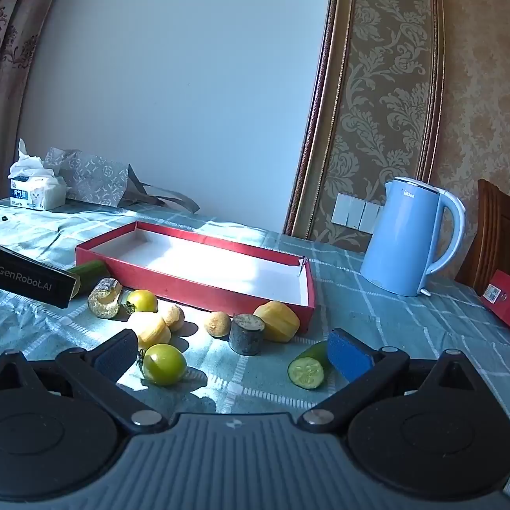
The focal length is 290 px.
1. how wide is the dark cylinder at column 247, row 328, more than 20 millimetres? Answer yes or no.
yes
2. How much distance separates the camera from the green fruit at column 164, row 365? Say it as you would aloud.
two hundred eleven millimetres
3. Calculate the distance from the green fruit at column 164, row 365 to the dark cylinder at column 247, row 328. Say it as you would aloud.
ninety-four millimetres
